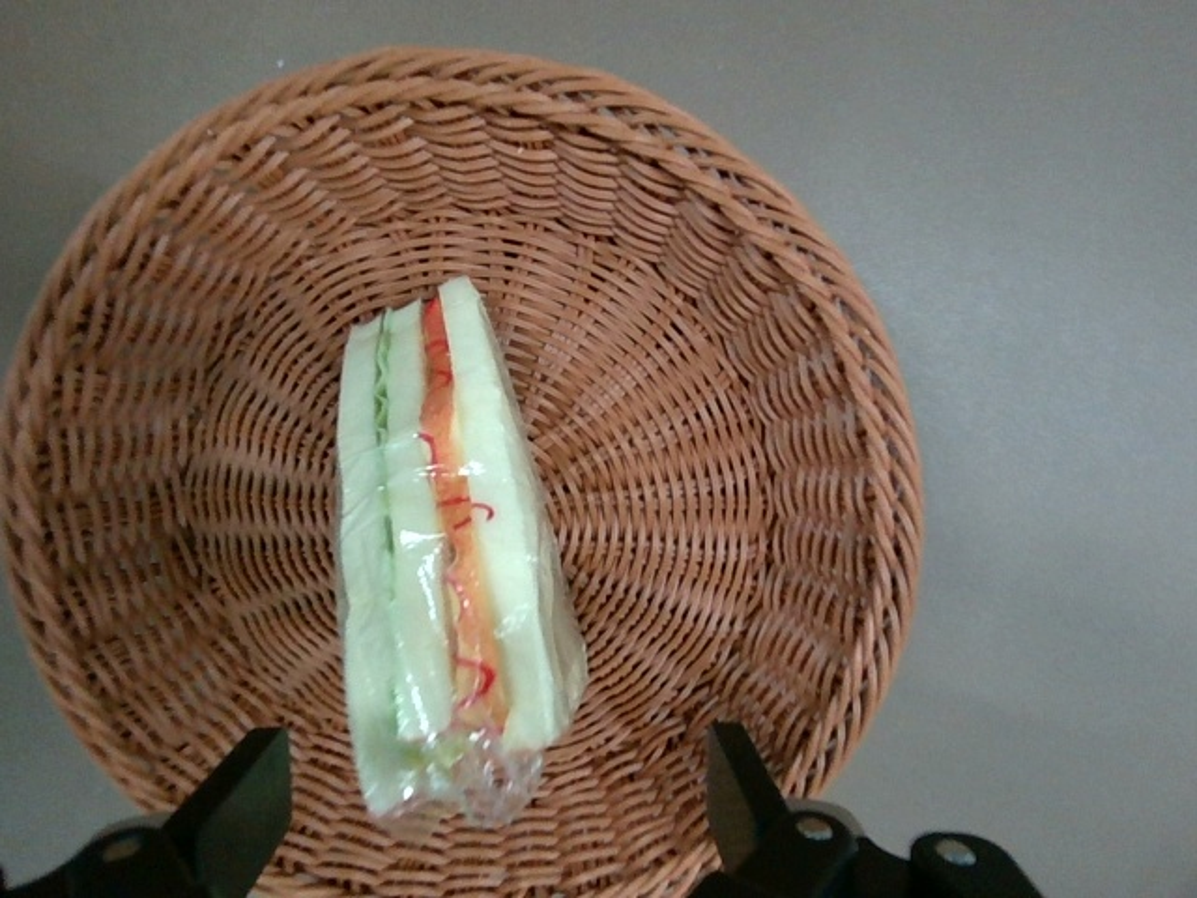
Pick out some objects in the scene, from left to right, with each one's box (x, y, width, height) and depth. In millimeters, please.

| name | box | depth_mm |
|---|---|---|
| brown wicker basket | [0, 49, 920, 849] | 259 |
| wrapped sandwich | [337, 279, 250, 544] | 170 |

